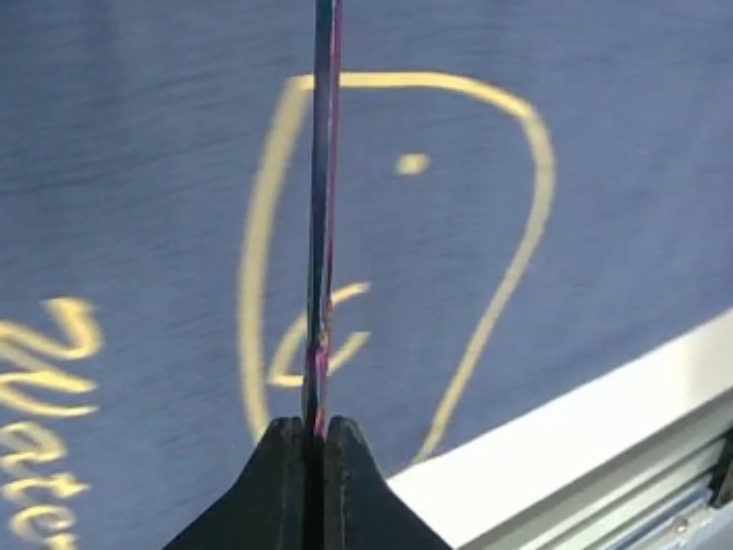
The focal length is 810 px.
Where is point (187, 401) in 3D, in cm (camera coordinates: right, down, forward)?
(-4.9, 3.5, 21.7)

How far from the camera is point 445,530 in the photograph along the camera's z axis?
0.348 meters

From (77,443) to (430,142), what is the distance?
123mm

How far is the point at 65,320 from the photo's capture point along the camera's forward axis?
7.12 inches

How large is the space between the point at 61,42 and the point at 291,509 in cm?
10.4

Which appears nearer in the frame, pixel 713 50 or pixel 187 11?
pixel 187 11

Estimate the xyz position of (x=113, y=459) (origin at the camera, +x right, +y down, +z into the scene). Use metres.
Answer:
(-0.068, 0.049, 0.209)

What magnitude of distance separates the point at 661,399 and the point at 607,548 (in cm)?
11.2

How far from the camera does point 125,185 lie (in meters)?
0.175

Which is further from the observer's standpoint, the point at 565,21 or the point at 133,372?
the point at 565,21

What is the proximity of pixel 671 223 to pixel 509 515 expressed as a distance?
15.2 centimetres

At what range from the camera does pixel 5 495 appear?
0.631 ft

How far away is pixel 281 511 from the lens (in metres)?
0.096

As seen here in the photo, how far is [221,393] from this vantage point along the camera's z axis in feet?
0.730

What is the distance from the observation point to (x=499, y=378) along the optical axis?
30.6 centimetres

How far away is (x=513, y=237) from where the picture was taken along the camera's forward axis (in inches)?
10.69

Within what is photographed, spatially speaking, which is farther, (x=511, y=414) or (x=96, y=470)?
(x=511, y=414)
